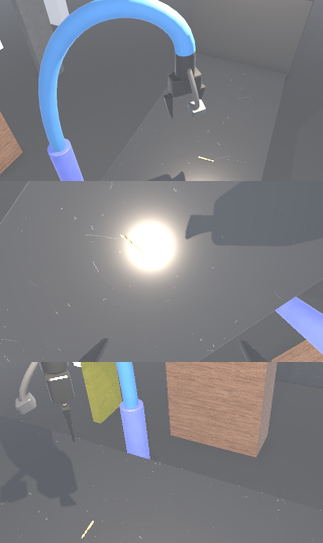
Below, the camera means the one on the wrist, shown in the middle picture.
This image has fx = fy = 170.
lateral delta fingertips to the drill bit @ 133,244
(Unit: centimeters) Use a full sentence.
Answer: The left-right offset of the drill bit @ 133,244 with respect to the end effector is 8.3 centimeters to the left.
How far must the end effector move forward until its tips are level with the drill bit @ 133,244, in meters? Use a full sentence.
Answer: Projected onto the approach axis, the distance from the fingertips to the drill bit @ 133,244 comes to 0.250 meters.
